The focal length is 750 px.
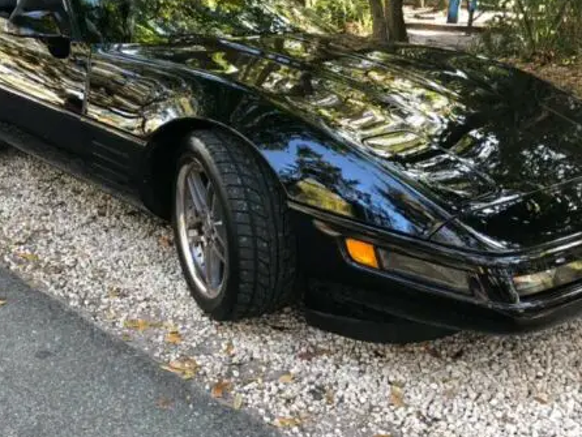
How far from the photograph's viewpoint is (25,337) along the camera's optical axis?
2909 mm

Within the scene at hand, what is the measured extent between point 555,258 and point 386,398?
737 millimetres

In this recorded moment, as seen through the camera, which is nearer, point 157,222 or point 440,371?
point 440,371

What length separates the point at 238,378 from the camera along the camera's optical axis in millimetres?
2676

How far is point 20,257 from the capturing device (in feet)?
11.9

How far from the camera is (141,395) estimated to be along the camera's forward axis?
2562 mm

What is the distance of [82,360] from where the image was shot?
2764 millimetres

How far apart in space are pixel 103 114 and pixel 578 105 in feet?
6.90

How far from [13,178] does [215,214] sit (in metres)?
2.29

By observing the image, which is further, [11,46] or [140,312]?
[11,46]

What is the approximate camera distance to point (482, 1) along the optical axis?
278 inches

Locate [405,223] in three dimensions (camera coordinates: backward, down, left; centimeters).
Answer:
(-234, 2, -36)

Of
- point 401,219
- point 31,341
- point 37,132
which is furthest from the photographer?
point 37,132

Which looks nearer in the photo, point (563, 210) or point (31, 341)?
point (563, 210)

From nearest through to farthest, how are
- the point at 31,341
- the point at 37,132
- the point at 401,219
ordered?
1. the point at 401,219
2. the point at 31,341
3. the point at 37,132

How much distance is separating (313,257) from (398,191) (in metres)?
0.39

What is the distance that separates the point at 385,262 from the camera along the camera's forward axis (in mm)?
2392

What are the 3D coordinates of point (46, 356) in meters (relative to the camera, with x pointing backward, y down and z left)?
(-2.78, 0.52, 0.92)

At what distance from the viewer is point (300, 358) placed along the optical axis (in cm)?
280

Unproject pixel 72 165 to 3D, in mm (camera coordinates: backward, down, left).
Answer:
(-3602, -260, 1063)

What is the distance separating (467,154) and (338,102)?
1.75 feet

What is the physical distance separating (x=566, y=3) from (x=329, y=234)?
5.91 m

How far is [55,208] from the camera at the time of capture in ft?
13.8
